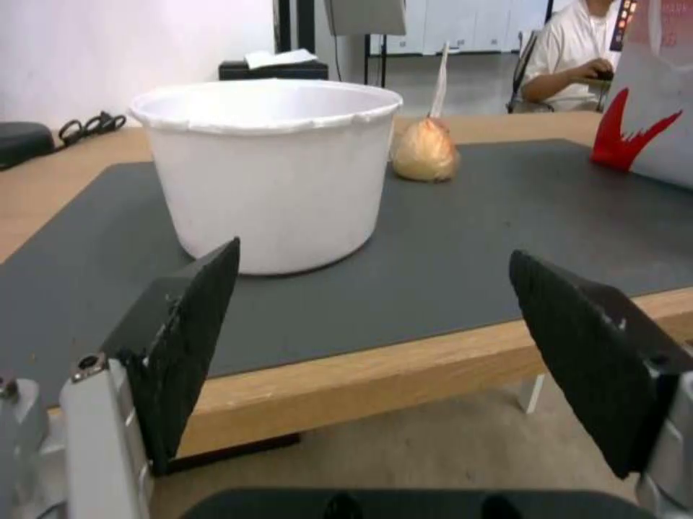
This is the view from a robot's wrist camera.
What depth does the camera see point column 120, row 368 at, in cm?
The depth is 7.7 cm.

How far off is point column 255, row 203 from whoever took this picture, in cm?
That's 25.2 cm.

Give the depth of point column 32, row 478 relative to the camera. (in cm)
Maybe 6.9 cm.

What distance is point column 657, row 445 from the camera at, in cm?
7.5 cm or so.

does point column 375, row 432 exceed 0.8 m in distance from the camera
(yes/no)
yes

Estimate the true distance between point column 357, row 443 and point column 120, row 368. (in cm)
Somewhere around 112.0 cm.

